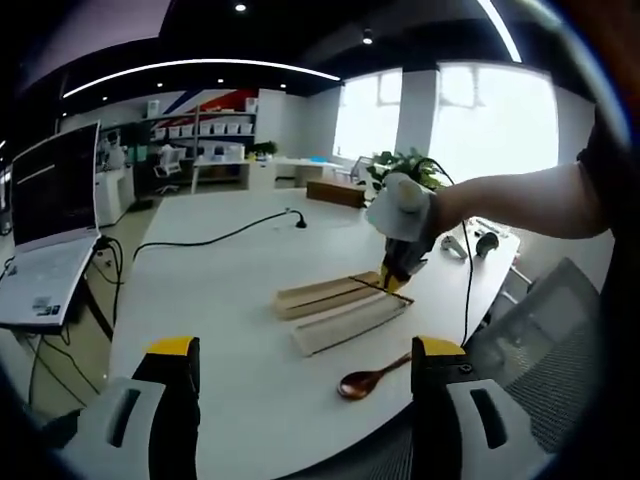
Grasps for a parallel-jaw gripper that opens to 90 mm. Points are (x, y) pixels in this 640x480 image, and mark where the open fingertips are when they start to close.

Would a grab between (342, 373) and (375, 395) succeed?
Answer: Yes

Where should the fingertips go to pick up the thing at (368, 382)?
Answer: [[340, 366], [380, 400]]

